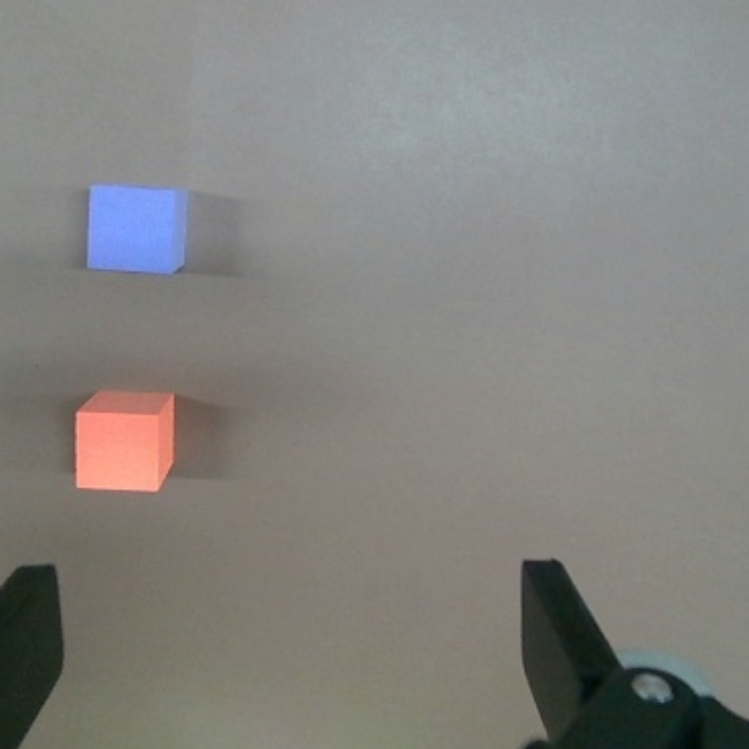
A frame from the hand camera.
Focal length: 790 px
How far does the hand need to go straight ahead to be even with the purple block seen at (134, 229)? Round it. 40 centimeters
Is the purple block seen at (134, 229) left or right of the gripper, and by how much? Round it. 13 centimeters to the left
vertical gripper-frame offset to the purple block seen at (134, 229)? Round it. 6 centimeters up
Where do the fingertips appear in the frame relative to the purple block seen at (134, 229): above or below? below
